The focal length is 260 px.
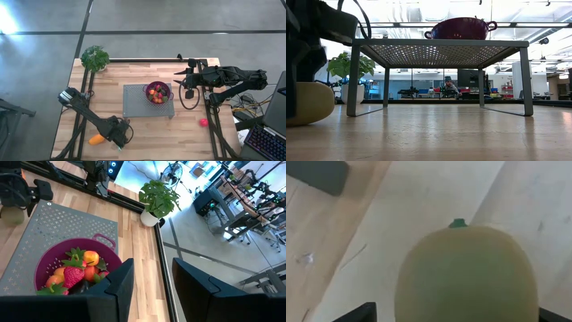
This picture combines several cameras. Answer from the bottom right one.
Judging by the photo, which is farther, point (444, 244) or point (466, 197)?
point (466, 197)

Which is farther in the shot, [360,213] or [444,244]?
[360,213]

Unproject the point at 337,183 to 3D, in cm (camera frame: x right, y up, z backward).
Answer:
(-3.9, 2.5, -11.5)

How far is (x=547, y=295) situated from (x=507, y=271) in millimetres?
54

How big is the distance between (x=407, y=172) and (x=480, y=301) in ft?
0.232

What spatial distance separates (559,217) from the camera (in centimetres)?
12.3

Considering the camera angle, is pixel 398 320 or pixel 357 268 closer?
pixel 398 320

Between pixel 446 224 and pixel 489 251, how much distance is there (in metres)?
0.041

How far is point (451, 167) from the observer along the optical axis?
123mm

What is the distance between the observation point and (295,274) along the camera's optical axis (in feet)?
0.404

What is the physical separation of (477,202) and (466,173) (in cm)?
1.4

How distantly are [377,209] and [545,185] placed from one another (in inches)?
3.10

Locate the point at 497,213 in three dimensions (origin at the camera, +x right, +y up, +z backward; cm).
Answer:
(3.2, 1.3, -12.3)

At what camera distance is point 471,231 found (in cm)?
9.2

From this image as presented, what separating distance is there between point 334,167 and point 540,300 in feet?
0.359

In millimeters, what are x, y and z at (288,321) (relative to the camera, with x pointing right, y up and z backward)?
(-69, -39, -123)

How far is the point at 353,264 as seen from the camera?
4.84 inches

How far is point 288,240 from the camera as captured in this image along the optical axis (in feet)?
0.403

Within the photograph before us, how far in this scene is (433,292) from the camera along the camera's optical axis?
8.3cm

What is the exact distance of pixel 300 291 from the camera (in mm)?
123

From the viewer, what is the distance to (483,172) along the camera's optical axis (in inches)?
4.84
